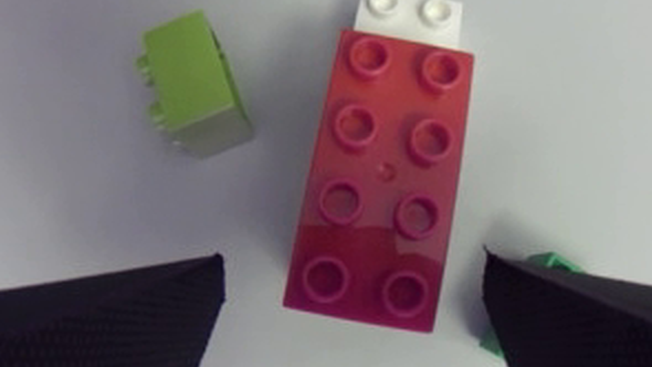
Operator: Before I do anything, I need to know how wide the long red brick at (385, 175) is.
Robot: Looks like 3.3 cm.
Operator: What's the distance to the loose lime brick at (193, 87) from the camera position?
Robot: It's about 12.6 cm away.
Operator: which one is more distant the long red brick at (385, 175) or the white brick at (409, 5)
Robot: It's the white brick.
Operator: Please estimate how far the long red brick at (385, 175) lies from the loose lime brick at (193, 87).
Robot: Roughly 5.6 cm in a straight line.
